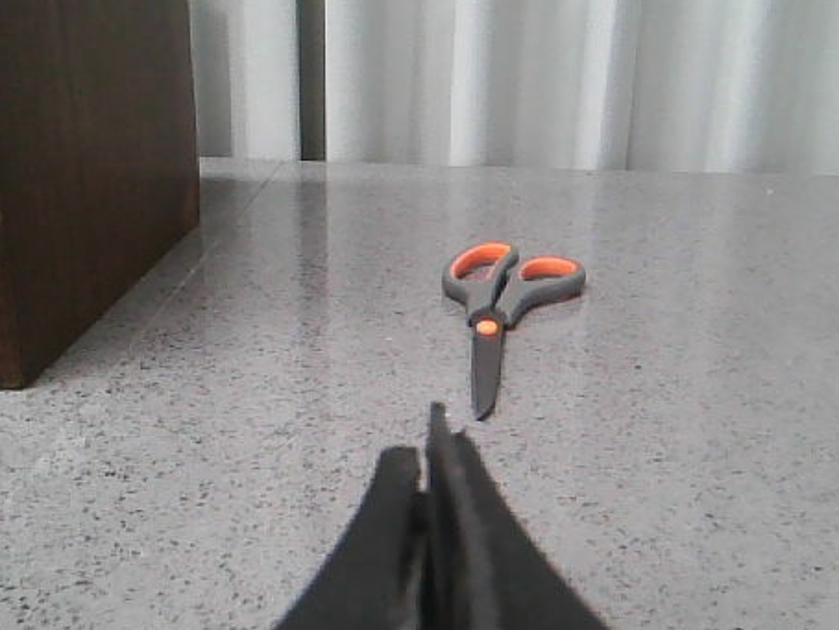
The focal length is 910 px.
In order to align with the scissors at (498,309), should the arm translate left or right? Right
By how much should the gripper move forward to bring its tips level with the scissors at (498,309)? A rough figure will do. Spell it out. Thirty-three centimetres
